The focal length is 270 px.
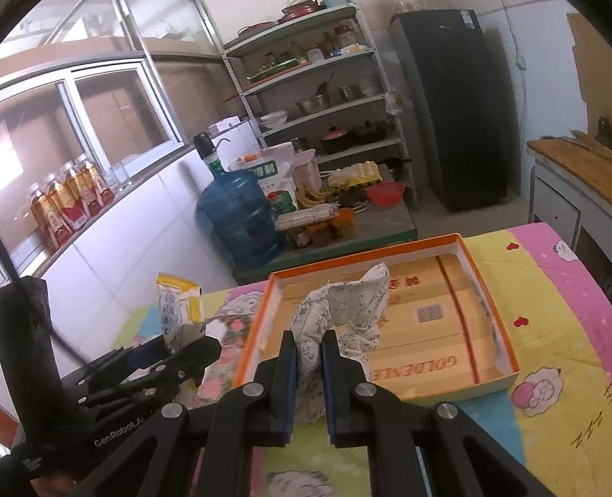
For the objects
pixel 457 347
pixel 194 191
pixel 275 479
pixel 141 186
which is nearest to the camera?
pixel 275 479

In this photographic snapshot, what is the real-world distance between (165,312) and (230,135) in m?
1.534

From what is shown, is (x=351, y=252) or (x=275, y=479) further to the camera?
(x=351, y=252)

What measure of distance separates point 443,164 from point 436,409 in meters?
1.893

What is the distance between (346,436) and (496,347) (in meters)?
0.244

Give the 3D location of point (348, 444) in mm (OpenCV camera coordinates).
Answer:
(12, 56, 61)

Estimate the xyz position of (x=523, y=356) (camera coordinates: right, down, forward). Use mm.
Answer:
(227, 107, 189)

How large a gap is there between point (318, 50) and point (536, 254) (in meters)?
2.040

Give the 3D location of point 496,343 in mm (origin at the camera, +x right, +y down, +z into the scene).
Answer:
(200, 95, 212)

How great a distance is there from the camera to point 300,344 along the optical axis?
111 millimetres

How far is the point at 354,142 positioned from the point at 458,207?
0.930 metres

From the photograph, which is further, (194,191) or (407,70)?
(407,70)

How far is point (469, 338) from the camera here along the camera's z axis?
23.2 cm

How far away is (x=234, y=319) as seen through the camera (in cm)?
33.2

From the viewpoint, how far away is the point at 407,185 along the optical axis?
193.5cm

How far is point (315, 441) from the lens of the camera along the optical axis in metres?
0.214

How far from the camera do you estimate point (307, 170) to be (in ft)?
4.607

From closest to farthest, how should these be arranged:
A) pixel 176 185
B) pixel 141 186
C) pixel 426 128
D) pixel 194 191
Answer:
pixel 141 186 → pixel 176 185 → pixel 194 191 → pixel 426 128

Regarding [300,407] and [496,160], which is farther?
[496,160]

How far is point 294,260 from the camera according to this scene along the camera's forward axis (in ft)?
3.542

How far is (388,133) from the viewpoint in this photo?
179.1 cm

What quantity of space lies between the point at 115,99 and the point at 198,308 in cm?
130.9

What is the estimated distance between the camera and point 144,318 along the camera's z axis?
0.549 meters
